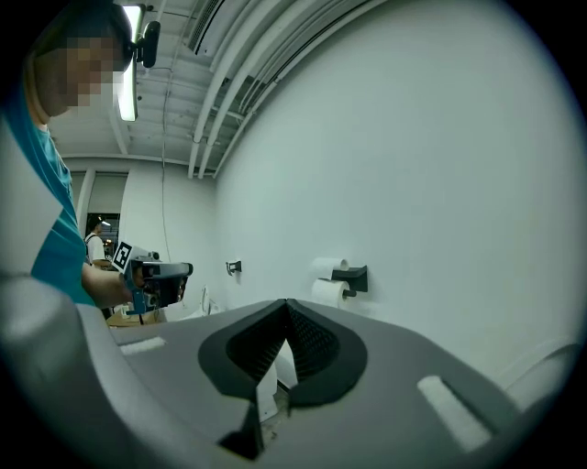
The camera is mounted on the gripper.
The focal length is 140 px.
less depth (point x=203, y=304 vs point x=391, y=202) ... point x=391, y=202
measured distance point x=203, y=304 to point x=321, y=242 ... 166 cm
camera proximity point x=204, y=136 vs point x=248, y=103 ... point x=248, y=103
point x=248, y=103 distance from point x=204, y=136 ... 72 cm
more distant: point x=202, y=255 or point x=328, y=220 ... point x=202, y=255
lens-to-point x=321, y=242 distance ... 59 cm
dist point x=202, y=255 to point x=328, y=220 ... 210 cm
